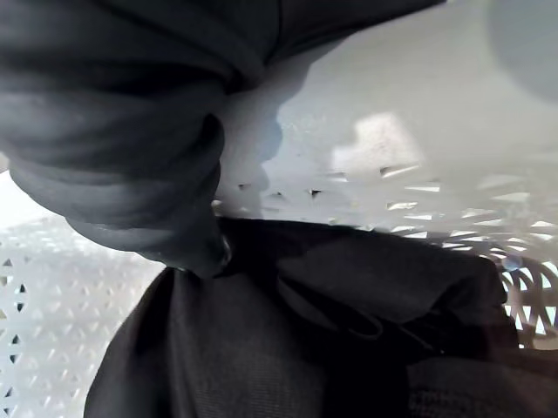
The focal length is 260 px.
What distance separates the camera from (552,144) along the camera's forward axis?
0.073 m

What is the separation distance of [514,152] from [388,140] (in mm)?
35

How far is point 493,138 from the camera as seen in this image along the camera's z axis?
72mm

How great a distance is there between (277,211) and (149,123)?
0.066m

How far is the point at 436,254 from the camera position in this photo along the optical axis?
0.337 feet

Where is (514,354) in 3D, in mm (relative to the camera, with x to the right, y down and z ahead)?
(96, 54, 102)

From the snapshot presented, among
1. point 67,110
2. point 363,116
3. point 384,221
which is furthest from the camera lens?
point 384,221

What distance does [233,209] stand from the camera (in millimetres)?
95

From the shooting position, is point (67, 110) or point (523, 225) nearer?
point (67, 110)

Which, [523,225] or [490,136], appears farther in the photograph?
[523,225]

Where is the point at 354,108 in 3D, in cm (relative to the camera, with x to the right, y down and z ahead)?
(1.9, -2.6, 6.2)

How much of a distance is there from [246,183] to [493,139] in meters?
0.070

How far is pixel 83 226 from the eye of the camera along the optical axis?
0.064 metres

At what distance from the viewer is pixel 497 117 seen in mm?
66

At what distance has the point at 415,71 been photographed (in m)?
0.051

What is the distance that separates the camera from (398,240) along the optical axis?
10.0 centimetres

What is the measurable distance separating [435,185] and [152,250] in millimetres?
93

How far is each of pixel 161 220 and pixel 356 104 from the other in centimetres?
5.2

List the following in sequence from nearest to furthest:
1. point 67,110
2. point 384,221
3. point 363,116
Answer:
point 67,110 → point 363,116 → point 384,221

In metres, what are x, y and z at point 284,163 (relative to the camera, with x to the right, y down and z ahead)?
(0.004, -0.018, 0.084)

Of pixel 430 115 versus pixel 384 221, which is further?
pixel 384 221

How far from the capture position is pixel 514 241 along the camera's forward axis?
0.098 meters

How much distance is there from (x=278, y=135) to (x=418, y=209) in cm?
6.3
